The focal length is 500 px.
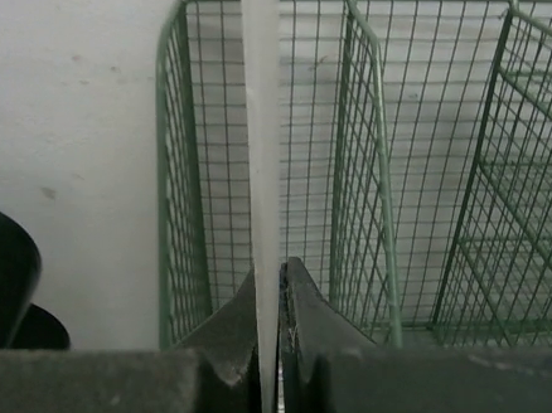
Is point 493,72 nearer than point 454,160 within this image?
Yes

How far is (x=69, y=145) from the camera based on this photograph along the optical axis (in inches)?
11.17

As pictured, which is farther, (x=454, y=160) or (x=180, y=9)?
(x=454, y=160)

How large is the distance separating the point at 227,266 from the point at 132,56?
5.88 inches

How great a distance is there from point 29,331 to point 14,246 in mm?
50

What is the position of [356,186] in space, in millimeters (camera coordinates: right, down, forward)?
(46, -11, 283)

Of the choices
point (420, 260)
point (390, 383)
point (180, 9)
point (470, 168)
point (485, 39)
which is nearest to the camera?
point (390, 383)

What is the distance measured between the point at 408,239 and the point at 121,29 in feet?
0.75

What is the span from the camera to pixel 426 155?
312mm

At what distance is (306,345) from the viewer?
8.3 centimetres

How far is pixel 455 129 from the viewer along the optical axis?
0.997 feet

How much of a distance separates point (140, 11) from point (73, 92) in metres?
0.06

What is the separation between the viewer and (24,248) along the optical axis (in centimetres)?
21.3

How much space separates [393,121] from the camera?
29.7 centimetres

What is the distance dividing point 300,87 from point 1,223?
16.3cm

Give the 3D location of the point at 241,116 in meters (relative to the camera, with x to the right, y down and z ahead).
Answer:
(-0.020, -0.052, 0.283)

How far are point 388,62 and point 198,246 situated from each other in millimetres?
153

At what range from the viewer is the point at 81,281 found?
33.8 centimetres

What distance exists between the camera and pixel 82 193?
0.990 feet

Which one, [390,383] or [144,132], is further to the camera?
[144,132]

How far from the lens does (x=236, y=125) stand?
285 mm

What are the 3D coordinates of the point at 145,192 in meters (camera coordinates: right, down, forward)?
(-0.080, -0.009, 0.306)

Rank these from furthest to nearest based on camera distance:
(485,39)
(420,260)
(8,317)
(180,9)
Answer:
(420,260)
(485,39)
(180,9)
(8,317)
